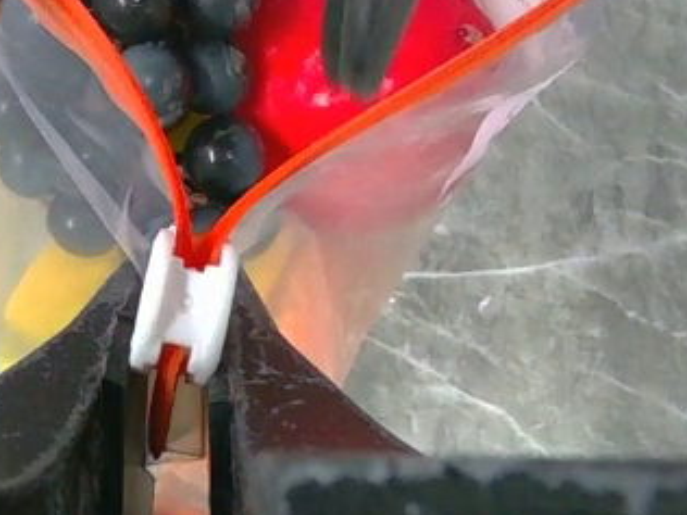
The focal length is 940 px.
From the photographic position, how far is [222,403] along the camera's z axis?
90 millimetres

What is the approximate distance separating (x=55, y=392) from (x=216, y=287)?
0.115 ft

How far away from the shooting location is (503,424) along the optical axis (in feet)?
1.10

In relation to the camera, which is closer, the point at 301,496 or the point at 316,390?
the point at 301,496

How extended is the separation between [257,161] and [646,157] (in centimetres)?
20.9

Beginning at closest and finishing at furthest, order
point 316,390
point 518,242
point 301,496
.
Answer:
point 301,496
point 316,390
point 518,242

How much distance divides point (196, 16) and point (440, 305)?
19.5 centimetres

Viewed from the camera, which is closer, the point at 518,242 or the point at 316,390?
the point at 316,390

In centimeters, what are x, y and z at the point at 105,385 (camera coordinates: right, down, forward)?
(-2.3, 1.3, 9.1)

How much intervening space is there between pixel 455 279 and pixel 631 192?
7.1 cm

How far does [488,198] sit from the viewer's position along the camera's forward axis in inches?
14.16

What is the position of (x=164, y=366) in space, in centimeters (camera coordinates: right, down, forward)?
(-2.0, 1.2, 10.3)

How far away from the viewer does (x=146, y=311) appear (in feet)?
0.37

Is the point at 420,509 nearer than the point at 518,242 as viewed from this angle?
Yes

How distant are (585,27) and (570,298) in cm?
10.4

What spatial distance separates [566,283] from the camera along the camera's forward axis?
348 millimetres

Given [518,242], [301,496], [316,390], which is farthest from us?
[518,242]

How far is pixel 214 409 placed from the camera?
8.8cm

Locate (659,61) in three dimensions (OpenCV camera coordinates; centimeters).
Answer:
(11.9, -7.5, 36.8)

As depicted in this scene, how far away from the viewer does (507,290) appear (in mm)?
349

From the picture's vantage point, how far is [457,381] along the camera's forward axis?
1.122ft

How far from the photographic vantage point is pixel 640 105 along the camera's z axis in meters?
0.36

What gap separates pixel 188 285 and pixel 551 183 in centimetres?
25.6
